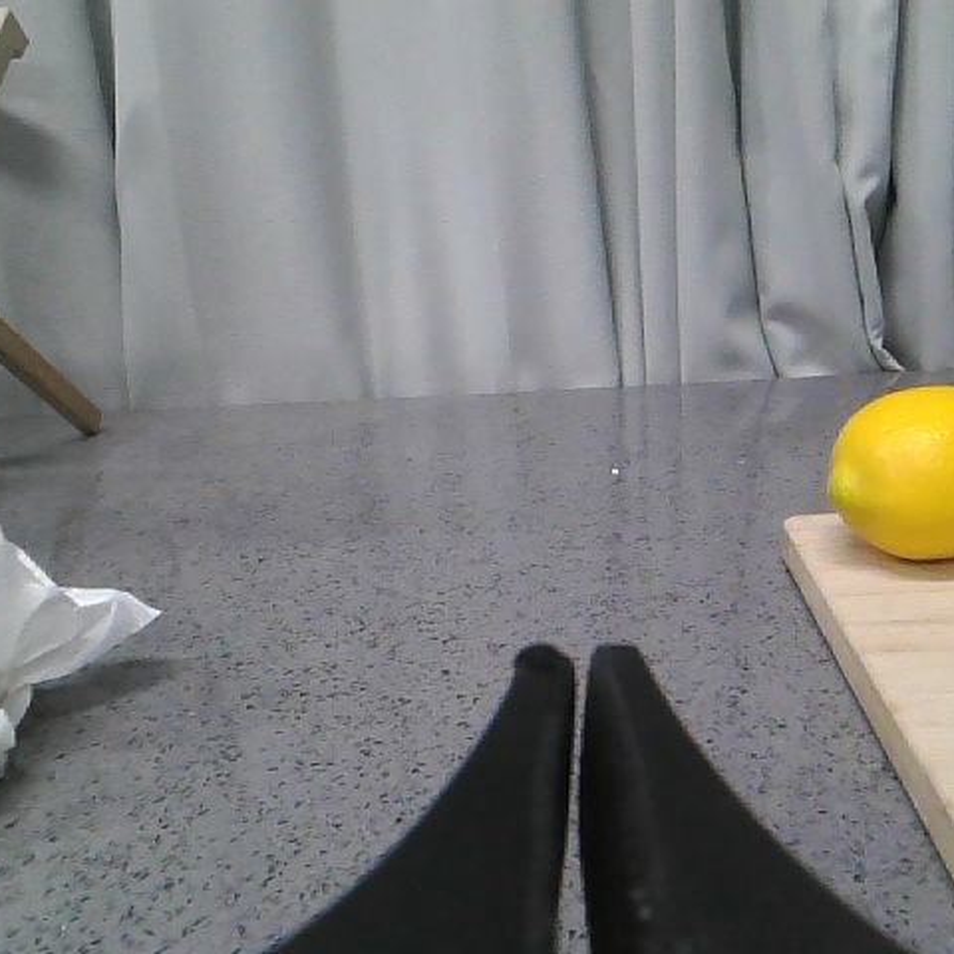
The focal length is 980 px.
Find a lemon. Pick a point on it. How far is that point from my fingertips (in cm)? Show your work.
Where the fingertips would meet: pixel (578, 715), depth ≈ 11.6 cm
Lemon: pixel (945, 466), depth ≈ 34.3 cm
Forward = object depth - fingertip depth = 34.3 - 11.6 = 22.7 cm
Right of the fingertips ≈ 12.7 cm
Down from the fingertips ≈ -2.3 cm
Straight-line distance = √(forward² + right² + down²) = √(22.7² + 12.7² + (-2.3)²) = 26.1 cm
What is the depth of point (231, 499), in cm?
54.0
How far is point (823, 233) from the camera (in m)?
0.698
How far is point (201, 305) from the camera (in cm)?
72.0
